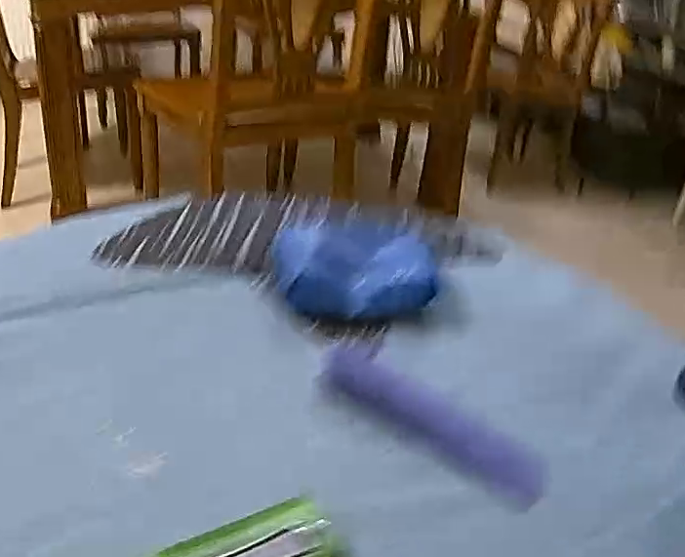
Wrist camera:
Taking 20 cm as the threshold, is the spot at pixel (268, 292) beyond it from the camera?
Yes
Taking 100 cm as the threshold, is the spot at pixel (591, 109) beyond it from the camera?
Yes
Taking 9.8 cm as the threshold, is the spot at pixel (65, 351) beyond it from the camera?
Yes
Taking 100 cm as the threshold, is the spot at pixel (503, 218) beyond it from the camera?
Yes
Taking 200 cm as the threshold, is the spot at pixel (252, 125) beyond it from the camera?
No
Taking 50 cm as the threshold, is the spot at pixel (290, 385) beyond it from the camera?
No
